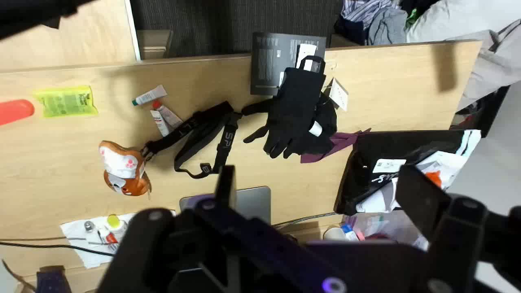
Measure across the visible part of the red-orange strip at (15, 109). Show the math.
Actual size ≈ 4.0 cm
Opposite edges: (14, 99), (18, 120)
Size in pixels = sqrt((18 - 14)^2 + (120 - 99)^2) = 21 px
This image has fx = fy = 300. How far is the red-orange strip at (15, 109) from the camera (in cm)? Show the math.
Distance = focal length * actual size / size in pixels = 300 * 4.0 / 21 = 57.1 cm
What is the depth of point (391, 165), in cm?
83.3
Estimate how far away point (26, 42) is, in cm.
58.7
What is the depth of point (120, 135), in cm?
65.0
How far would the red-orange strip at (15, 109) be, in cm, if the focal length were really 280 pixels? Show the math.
Distance = focal length * actual size / size in pixels = 280 * 4.0 / 21 = 53.3 cm
